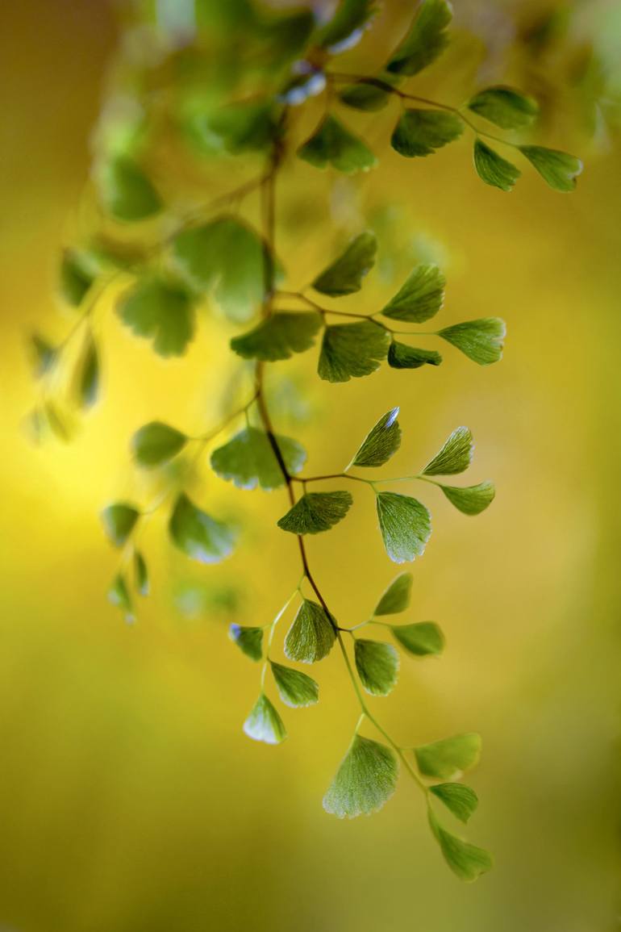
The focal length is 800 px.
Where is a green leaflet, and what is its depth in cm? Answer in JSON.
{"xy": [224, 265], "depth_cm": 13.7}
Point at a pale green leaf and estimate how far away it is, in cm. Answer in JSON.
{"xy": [256, 459], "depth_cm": 11.9}
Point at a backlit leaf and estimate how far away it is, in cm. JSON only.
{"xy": [362, 780], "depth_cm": 10.3}
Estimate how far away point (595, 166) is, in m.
0.19
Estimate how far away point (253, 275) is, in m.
0.14
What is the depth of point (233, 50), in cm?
12.8
